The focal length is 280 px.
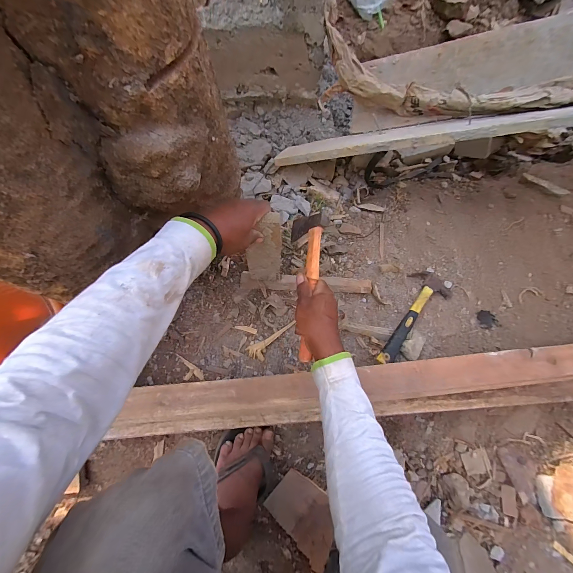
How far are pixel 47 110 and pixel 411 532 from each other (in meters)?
0.525

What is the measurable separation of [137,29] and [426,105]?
664 millimetres

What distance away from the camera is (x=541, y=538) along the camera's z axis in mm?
624

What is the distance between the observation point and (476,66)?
65.2cm

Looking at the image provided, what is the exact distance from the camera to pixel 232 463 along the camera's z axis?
0.577 metres

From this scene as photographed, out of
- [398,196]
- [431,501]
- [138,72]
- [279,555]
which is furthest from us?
[398,196]

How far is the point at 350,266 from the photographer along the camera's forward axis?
69.1 centimetres

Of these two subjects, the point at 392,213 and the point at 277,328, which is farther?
the point at 392,213

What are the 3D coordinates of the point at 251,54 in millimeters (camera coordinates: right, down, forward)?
(-82, -545, 654)

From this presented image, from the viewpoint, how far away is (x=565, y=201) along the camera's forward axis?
2.503ft

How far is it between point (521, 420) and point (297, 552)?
1.912 ft

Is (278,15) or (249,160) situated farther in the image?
(249,160)

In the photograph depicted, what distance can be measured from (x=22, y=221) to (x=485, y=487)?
3.145ft

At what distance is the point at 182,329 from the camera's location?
65.7cm

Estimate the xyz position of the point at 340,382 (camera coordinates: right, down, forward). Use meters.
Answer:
(0.070, 0.125, 0.363)

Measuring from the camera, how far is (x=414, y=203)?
2.554 ft

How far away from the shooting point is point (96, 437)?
10.15 inches

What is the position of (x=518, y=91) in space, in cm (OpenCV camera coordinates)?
(48.8, -41.1, 58.6)

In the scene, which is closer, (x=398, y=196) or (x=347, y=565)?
(x=347, y=565)

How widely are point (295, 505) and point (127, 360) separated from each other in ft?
1.854

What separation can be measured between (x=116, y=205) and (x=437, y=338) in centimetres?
68.0

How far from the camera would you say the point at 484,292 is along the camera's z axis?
2.262 ft

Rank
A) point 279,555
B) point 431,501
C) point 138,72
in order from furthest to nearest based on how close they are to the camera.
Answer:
point 431,501 > point 279,555 > point 138,72
